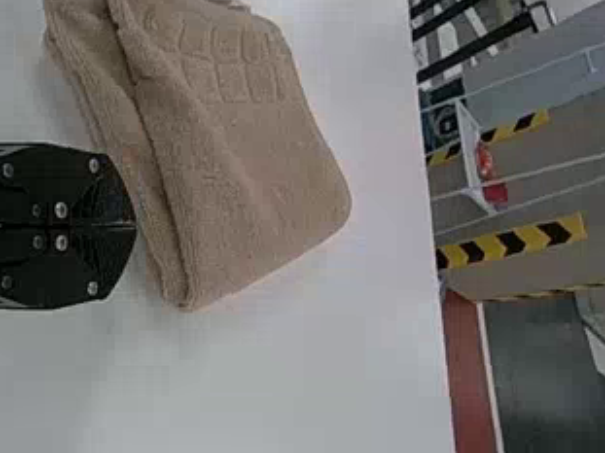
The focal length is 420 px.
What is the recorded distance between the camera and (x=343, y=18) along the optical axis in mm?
571

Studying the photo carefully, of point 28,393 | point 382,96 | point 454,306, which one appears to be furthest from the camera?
point 454,306

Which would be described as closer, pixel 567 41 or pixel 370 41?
pixel 370 41

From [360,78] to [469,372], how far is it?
2532mm

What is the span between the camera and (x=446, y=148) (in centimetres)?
255.3

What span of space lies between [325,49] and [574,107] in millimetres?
2137

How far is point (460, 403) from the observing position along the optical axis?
2.46m

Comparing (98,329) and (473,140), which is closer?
(98,329)

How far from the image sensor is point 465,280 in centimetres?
251.6

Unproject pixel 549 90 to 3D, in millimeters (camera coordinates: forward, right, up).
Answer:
(2240, 1270, 703)

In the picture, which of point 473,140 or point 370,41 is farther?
point 473,140

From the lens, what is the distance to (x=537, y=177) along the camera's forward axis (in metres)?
2.14

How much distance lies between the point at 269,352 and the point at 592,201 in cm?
208.8

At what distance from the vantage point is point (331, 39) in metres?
0.53

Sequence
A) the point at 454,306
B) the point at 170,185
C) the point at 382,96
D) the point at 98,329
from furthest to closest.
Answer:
the point at 454,306 > the point at 382,96 > the point at 170,185 > the point at 98,329

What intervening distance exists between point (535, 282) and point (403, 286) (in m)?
2.35

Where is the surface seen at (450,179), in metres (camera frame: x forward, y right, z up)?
(2.464, 0.839, 0.267)

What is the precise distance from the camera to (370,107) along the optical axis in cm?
55.3

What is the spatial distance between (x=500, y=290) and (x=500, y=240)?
2.010 feet

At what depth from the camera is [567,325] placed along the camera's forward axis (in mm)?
4996

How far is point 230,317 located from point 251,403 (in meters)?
0.06

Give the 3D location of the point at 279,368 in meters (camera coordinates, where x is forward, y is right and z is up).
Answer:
(0.312, -0.018, -0.105)

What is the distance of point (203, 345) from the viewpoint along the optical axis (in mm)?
270
